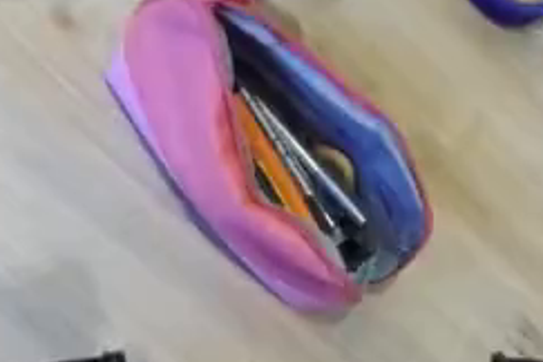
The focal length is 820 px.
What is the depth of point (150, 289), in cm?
50.3
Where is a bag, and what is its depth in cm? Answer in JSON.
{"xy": [204, 45], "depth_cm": 45.3}
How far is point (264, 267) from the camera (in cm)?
51.0
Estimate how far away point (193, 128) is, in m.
0.472
